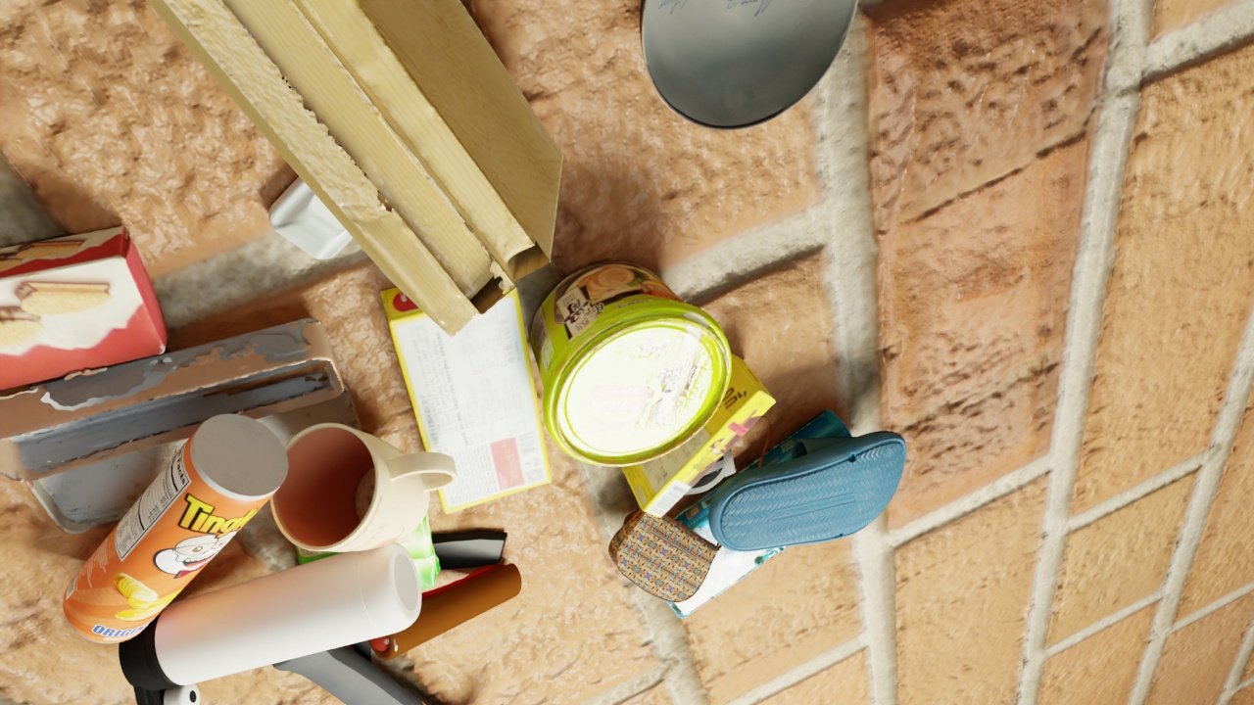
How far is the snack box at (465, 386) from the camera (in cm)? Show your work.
Edge pixels: (393, 287), (451, 513)
True size ≈ 17.8 cm
Apparent size = √((451 − 393)² + (513 − 287)²) = 233 px
Focal length ≈ 900 px
Distance = focal length × true size / apparent size = 900 × 17.8 / 233 = 68.8 cm
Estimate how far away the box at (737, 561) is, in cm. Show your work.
Edge pixels: (832, 411), (678, 616)
True size ≈ 25.7 cm
Apparent size = √((832 − 678)² + (616 − 411)²) = 256 px
Distance = focal length × true size / apparent size = 900 × 25.7 / 256 = 90.4 cm
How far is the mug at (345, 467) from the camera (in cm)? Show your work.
Edge pixels: (285, 477), (456, 477)
True size ≈ 12.2 cm
Apparent size = 456 − 285 = 171 px
Distance = focal length × true size / apparent size = 900 × 12.2 / 171 = 64.2 cm
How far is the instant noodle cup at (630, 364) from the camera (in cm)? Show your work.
Edge pixels: (625, 262), (625, 467)
True size ≈ 15.5 cm
Apparent size = 467 − 262 = 205 px
Distance = focal length × true size / apparent size = 900 × 15.5 / 205 = 68.0 cm
